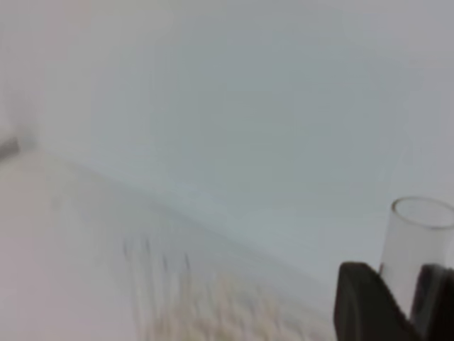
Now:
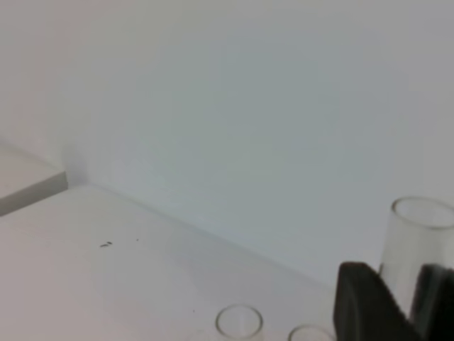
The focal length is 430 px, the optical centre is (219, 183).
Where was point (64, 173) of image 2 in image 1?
[15, 139]
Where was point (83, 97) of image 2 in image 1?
[31, 73]
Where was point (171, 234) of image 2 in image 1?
[109, 191]
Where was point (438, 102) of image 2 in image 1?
[290, 102]
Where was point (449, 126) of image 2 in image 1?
[296, 119]
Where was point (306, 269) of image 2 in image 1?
[211, 217]
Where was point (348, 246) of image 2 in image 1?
[239, 200]
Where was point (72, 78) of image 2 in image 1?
[22, 56]
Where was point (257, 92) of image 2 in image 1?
[174, 83]
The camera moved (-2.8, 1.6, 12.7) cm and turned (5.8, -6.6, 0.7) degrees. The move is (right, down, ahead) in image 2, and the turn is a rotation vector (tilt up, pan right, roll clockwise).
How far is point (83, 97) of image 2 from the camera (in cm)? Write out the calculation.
Match in image 1: (31, 73)
Lens distortion: small
Corrected for the turn = (31, 73) rotated by (-5.8, 6.6, -0.7) degrees = (89, 124)
Disparity in y = 124 − 97 = 27 px
Pixels from centre = 124 − 183 = -59 px
Depth = (focal length × move down − pixels from centre × move ahead) / disparity = (430 × 1.6 − (-59) × 12.7) / 27 = (688 − (-749.3)) / 27 = 1437.3 / 27 = 53.2 cm
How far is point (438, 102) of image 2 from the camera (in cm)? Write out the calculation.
Match in image 1: (290, 102)
Lens distortion: small
Corrected for the turn = (290, 102) rotated by (-5.8, 6.6, -0.7) degrees = (340, 144)
Disparity in x = 340 − 438 = -98 px
Pixels from centre = 340 − 219 = 121 px
Depth = (focal length × move right − pixels from centre × move ahead) / disparity = (430 × (-2.8) − 121 × 12.7) / (-98) = (-1204 − 1536.7) / (-98) = -2740.7 / (-98) = 28.0 cm
